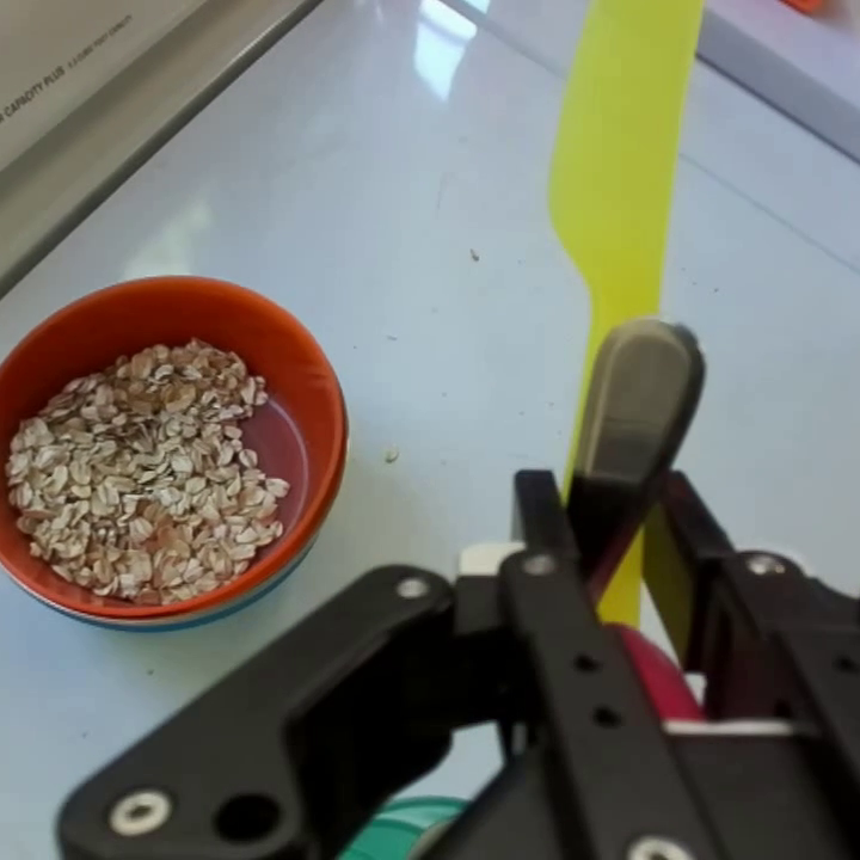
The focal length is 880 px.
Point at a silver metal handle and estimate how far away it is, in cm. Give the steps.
Position in the image: (649, 388)
Opposite edges: (575, 446), (667, 468)
Span in the image = √((667 − 575)² + (468 − 446)²) = 95 px
True span ≈ 1.6 cm
Distance = focal length × true span ÷ span in the image = 880 × 1.6 ÷ 95 = 14.8 cm
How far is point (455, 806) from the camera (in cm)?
33.7
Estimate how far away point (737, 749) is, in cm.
9.3
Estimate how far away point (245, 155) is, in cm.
44.0
